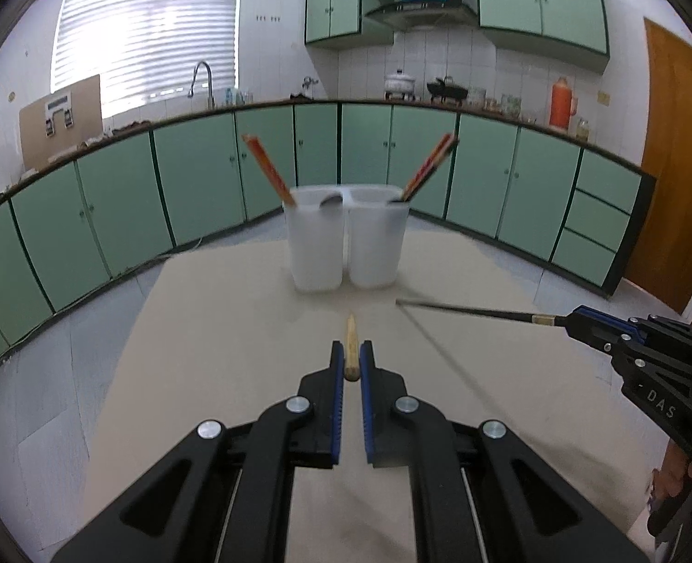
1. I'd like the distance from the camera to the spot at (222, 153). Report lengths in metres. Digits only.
1.367
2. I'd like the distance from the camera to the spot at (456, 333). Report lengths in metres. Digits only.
0.309
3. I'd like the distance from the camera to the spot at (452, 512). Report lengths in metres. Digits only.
0.038
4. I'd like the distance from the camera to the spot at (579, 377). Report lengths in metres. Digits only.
0.234
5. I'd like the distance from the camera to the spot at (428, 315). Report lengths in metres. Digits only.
0.334
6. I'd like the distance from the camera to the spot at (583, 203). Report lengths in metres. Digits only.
1.041
